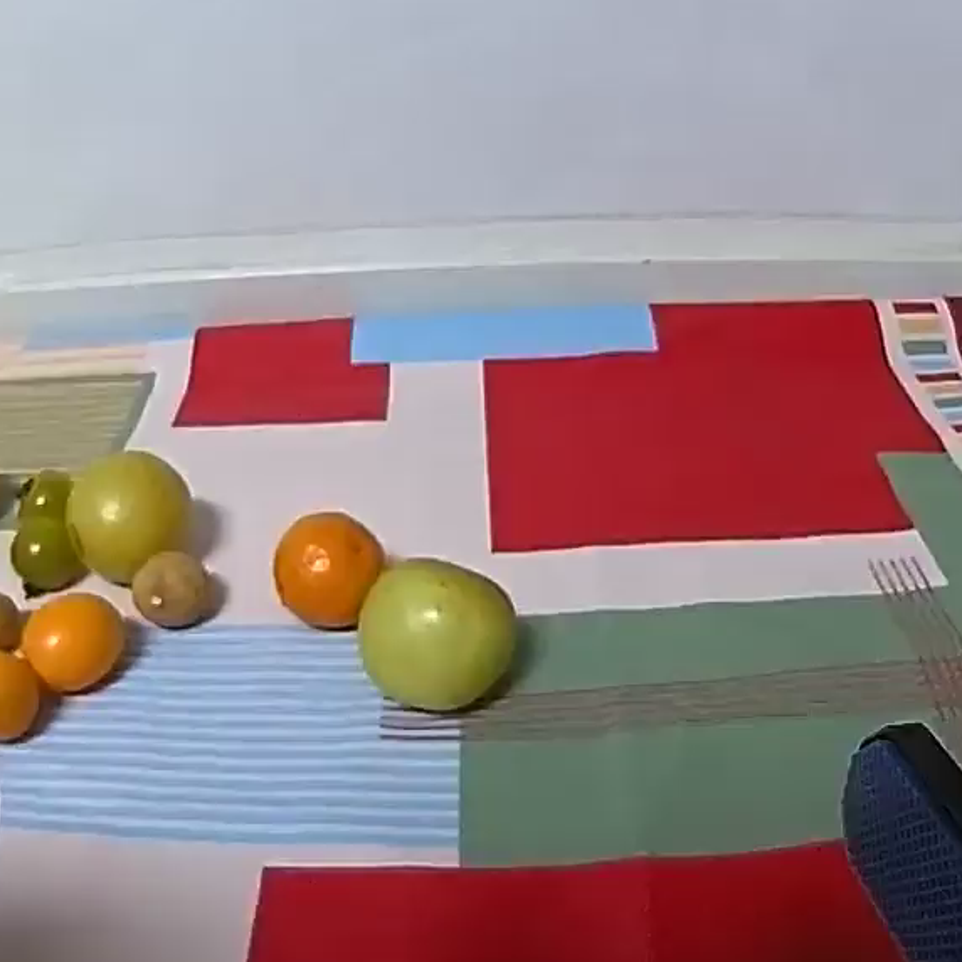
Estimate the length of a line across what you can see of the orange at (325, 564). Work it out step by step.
Physical span ≈ 3.9 cm
Edge pixels: (299, 617), (350, 516)
Span in the image = √((350 - 299)² + (617 - 516)²) = 113 px
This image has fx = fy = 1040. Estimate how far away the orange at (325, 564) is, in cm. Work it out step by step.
Distance from the camera = focal length × physical span / span in the image = 1040 × 3.9 / 113 = 35.9 cm
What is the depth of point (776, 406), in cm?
47.7
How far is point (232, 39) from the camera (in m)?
0.507
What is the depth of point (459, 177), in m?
0.543
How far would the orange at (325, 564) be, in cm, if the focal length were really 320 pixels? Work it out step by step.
Distance from the camera = focal length × physical span / span in the image = 320 × 3.9 / 113 = 11.0 cm
